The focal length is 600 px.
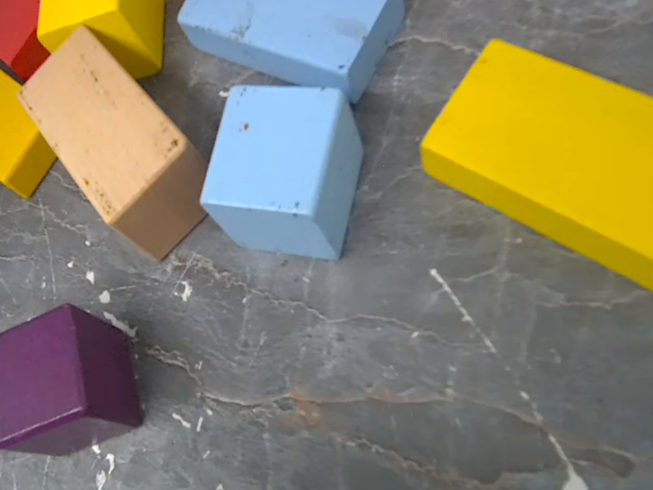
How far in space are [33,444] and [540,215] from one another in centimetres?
13.3

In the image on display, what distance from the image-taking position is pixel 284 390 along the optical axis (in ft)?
0.511

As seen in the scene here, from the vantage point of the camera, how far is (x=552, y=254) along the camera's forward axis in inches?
6.09

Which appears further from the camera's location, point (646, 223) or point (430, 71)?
point (430, 71)

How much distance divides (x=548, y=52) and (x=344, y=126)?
2.29 inches

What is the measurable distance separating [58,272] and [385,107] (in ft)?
0.361

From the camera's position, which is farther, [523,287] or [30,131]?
[30,131]

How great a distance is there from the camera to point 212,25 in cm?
18.2

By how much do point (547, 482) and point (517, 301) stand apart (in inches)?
1.49

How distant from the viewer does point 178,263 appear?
0.573 feet

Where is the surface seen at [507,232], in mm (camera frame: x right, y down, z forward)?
(41, -2, 158)

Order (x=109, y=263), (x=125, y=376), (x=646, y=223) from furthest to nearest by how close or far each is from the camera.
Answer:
(x=109, y=263) > (x=125, y=376) > (x=646, y=223)

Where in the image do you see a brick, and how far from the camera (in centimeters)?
(290,17), 17.6 centimeters

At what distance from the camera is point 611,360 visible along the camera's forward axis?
14.5 cm

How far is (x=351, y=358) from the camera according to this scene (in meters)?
0.155

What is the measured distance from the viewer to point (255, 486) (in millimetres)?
149

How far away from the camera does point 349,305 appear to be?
0.160m

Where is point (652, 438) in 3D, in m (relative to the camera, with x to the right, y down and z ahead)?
(0.065, 0.038, 0.138)
